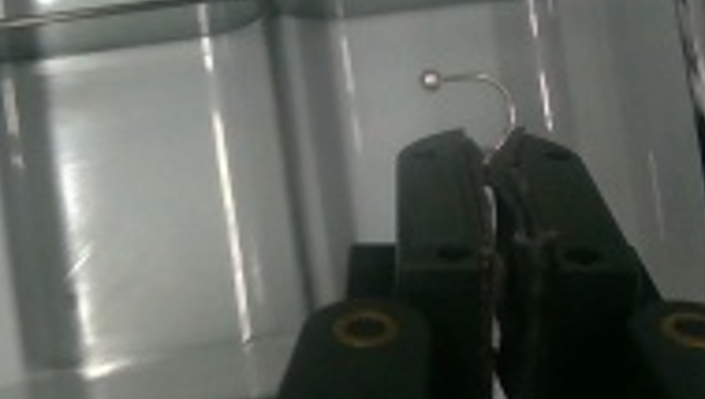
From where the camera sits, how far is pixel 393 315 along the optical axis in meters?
0.07

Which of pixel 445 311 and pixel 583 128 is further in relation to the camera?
pixel 583 128

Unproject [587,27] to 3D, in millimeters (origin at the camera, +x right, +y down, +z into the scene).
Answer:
(46, -33, 153)

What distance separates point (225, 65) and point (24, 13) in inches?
1.51

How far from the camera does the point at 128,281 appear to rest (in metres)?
0.15

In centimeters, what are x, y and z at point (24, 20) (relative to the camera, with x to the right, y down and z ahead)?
(-5.7, -3.2, 14.4)

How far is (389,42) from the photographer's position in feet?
0.50

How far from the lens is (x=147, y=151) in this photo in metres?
0.15

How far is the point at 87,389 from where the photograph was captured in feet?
0.51

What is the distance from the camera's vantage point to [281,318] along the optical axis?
6.13 inches

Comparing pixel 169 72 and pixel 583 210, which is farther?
pixel 169 72

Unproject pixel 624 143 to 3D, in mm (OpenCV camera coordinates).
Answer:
(53, -11, 155)

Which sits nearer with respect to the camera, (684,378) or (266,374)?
(684,378)

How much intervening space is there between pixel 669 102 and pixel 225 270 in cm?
9.2

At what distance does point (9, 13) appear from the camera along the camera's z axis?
0.15 meters

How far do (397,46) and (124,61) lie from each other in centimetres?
5.1

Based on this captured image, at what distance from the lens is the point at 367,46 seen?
0.504 feet

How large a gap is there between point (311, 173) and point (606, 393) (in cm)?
8.7

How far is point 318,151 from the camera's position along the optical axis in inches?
6.07
